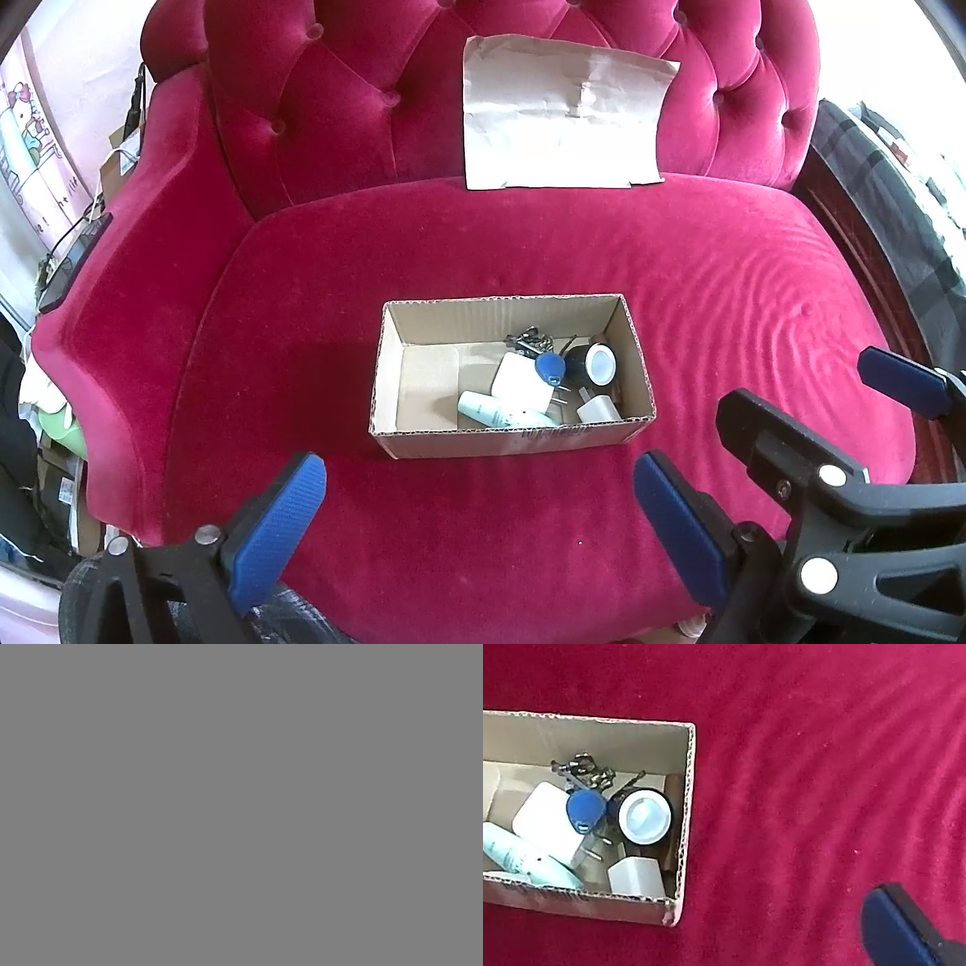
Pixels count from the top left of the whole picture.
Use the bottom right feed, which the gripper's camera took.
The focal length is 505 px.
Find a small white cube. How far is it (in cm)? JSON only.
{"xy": [634, 876], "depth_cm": 30.4}
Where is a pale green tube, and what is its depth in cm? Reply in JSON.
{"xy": [524, 859], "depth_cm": 32.2}
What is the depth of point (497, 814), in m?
0.369
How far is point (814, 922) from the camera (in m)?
0.317
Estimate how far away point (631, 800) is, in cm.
31.6
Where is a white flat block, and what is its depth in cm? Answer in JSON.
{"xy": [549, 821], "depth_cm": 33.6}
